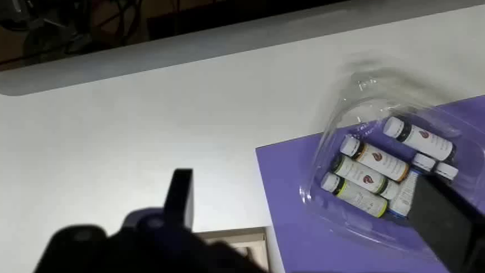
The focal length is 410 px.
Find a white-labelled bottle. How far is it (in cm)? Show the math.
Position in the image: (346, 190)
Opposite edges: (322, 179), (386, 210)
Apparent span = sqrt((386 - 322)^2 + (210 - 179)^2) = 71 px
Actual span: about 8.1 cm
Distance from the camera = focal length * actual span / apparent span = 410 * 8.1 / 71 = 46.8 cm
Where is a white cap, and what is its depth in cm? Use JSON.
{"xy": [393, 128], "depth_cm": 46.6}
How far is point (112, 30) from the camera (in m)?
1.326
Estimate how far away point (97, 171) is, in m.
0.517
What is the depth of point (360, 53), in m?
0.477
